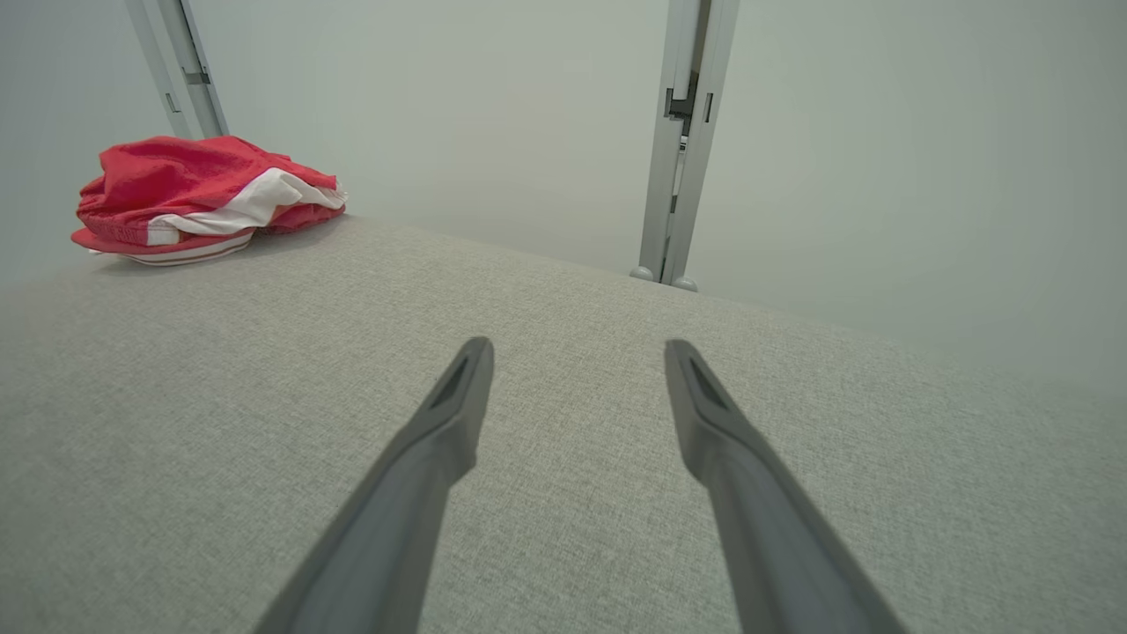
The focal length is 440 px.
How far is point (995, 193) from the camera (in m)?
0.475
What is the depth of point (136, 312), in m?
0.325
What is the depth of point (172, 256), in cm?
38.2
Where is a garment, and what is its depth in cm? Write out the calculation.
Location: (194, 198)
Opposite edges: (208, 138), (209, 258)
Size in the image = √((209 − 208)² + (258 − 138)²) = 120 px
Physical size ≈ 10.7 cm
Depth = focal length × physical size ÷ size in the image = 440 × 10.7 ÷ 120 = 39.2 cm
